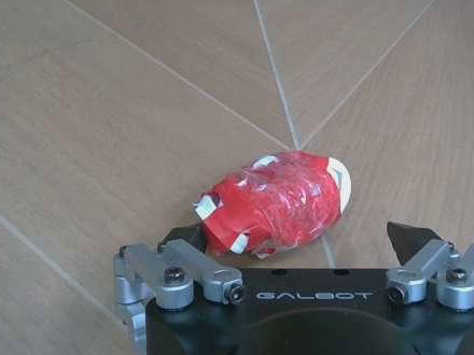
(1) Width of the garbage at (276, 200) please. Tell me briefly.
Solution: It measures about 4.7 centimeters.
